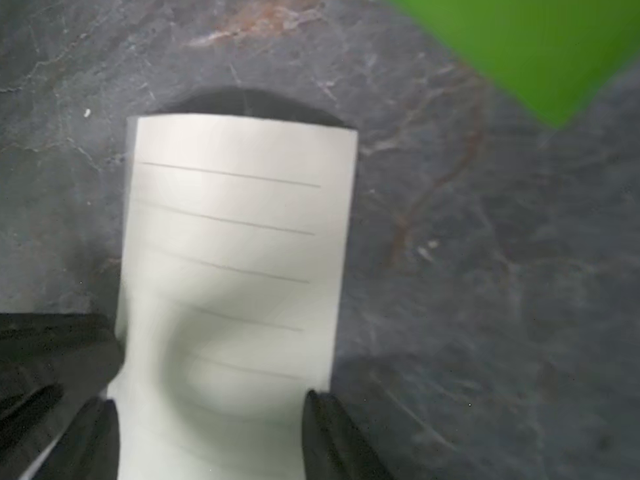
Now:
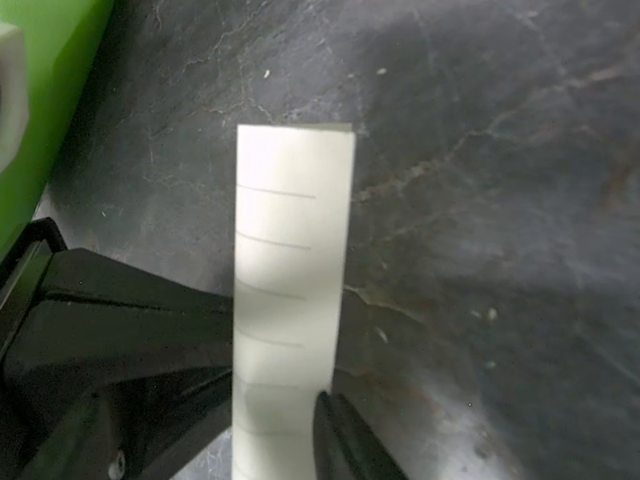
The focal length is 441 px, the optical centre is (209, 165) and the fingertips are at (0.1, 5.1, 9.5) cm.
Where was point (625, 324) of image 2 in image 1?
[407, 369]
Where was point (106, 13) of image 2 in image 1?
out of view
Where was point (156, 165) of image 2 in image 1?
out of view
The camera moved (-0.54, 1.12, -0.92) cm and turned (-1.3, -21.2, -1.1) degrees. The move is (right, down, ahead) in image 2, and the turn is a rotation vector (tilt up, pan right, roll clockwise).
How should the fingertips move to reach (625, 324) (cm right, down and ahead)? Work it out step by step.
Same point in image 1: (407, 369)
Lens distortion: small
Without the rotation = (407, 369) rotated by (1.3, 21.2, 1.1) degrees = (645, 421)
Parallax in y = 421 - 324 = 97 px
Pixels from centre = 421 - 165 = 256 px
Depth = (focal length * move down - pixels from centre * move ahead) / parallax = (441 * 1.12 - 256 * (-0.92)) / 97 = (493.92 - (-235.52)) / 97 = 729.44 / 97 = 7.5 cm
Right of the camera: about 7.1 cm
Down from the camera: about 2.5 cm
Offset = (right, down, depth) - fingertips = (7.1, 2.5, 7.5) - (0.1, 5.1, 9.5) = (7.0, -2.6, -2.0) cm
Would closing now pinch that exact spot? no
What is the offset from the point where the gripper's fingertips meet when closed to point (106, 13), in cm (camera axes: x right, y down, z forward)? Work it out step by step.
Same point in image 1: out of view, so can't triangulate
Depth by eye: about 22.4 cm
Right of the camera: about -5.2 cm
Down from the camera: about -7.2 cm
Offset = (right, down, depth) - fingertips = (-5.2, -7.2, 22.4) - (0.1, 5.1, 9.5) = (-5.3, -12.3, 12.9) cm
Would closing now pinch that exact spot? no
